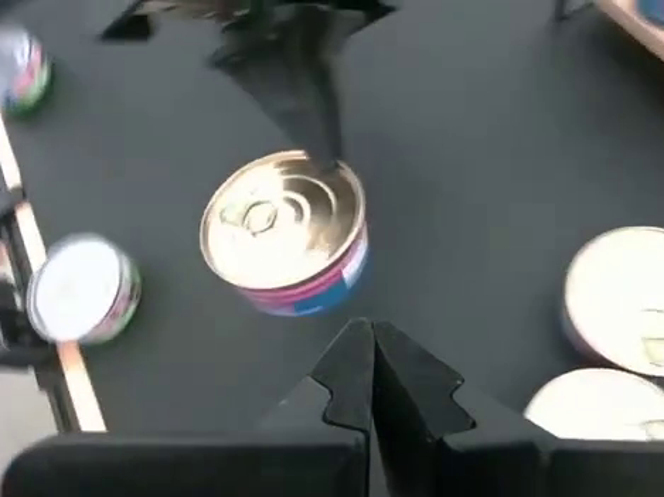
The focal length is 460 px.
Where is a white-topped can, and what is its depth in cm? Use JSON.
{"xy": [84, 283], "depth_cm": 36.3}
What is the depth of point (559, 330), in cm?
30.1
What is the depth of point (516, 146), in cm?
34.8
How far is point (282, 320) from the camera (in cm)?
34.8
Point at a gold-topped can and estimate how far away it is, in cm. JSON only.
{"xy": [282, 227], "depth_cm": 22.7}
